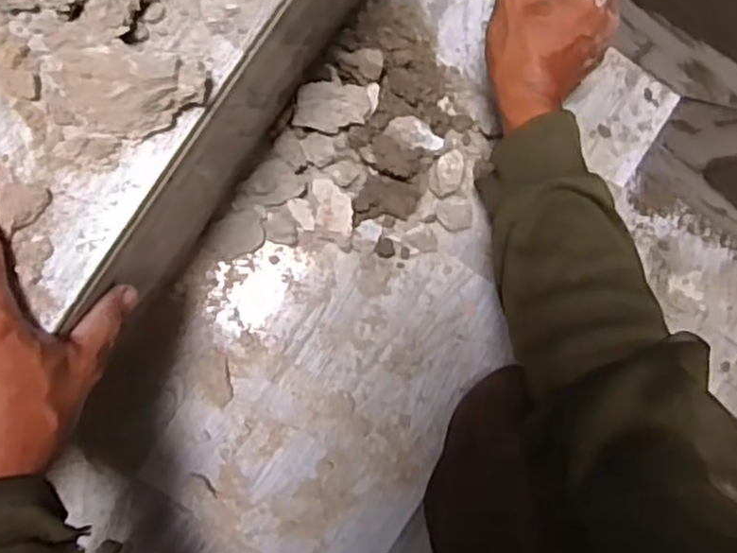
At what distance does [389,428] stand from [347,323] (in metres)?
0.090

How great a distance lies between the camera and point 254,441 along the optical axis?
0.562 metres

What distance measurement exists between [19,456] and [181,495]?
23.3cm

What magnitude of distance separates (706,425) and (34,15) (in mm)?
386

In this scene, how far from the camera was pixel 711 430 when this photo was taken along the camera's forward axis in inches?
13.08

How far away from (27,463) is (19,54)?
0.658 feet

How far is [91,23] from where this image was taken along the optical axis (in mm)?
363

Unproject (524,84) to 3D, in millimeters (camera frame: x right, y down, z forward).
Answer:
(103, -125, 475)

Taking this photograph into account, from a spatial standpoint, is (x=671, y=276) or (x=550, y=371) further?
(x=671, y=276)

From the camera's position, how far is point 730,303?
2.558 ft

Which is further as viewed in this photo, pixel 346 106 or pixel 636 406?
pixel 346 106

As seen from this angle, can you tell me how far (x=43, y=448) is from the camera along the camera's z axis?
1.147 feet

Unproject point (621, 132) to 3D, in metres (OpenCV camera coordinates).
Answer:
(0.206, -0.117, 0.586)

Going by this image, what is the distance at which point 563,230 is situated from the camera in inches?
17.21

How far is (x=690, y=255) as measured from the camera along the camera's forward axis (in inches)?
30.62

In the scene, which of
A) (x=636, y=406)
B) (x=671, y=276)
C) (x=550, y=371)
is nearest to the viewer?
(x=636, y=406)

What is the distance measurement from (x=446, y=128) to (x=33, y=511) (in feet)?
1.269

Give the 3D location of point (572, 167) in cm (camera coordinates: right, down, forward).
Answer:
(13.1, -7.0, 46.2)

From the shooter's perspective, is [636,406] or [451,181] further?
[451,181]

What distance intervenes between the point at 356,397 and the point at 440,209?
162 millimetres

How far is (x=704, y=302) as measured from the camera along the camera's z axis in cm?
78.0

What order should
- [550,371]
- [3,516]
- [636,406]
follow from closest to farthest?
[3,516]
[636,406]
[550,371]

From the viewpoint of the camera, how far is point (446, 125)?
1.863 ft
